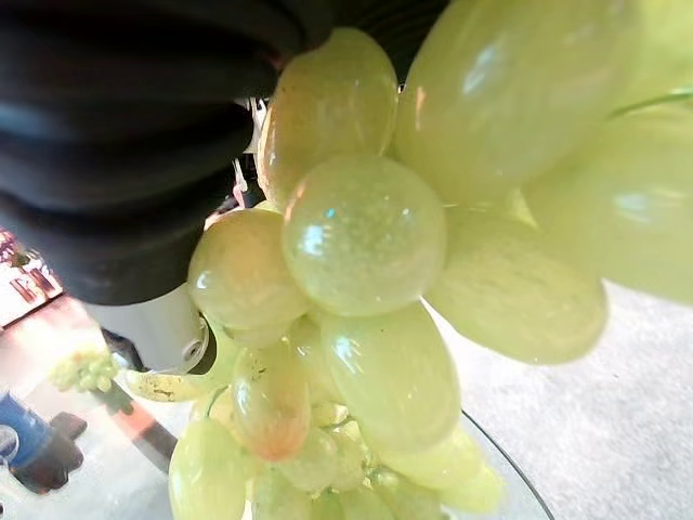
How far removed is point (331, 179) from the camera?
0.213ft

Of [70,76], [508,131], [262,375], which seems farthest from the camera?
[262,375]

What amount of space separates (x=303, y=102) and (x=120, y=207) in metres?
0.040

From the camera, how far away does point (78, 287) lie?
0.230ft

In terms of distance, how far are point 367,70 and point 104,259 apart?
0.060 meters

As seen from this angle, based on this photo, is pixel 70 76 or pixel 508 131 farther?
pixel 508 131

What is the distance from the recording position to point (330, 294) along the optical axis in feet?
0.217

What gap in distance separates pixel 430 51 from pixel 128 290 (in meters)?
0.071

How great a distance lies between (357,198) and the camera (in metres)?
0.063

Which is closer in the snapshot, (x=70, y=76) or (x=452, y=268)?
(x=70, y=76)

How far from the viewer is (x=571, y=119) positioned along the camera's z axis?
5.8cm

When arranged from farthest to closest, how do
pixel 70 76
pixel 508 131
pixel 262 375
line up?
pixel 262 375 → pixel 508 131 → pixel 70 76

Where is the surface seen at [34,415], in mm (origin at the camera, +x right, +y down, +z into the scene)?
(-360, 167, 416)

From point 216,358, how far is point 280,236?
0.044m

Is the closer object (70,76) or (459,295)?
(70,76)

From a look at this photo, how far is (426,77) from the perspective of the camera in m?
0.063

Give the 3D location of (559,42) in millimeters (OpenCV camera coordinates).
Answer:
(33, -34, 50)

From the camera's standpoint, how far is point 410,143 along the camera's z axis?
0.072 m

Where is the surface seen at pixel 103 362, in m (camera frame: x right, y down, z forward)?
(-0.401, 0.149, 0.609)

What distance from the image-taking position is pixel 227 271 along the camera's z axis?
0.070m

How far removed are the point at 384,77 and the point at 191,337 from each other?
0.072 metres

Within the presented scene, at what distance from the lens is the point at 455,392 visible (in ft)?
0.268
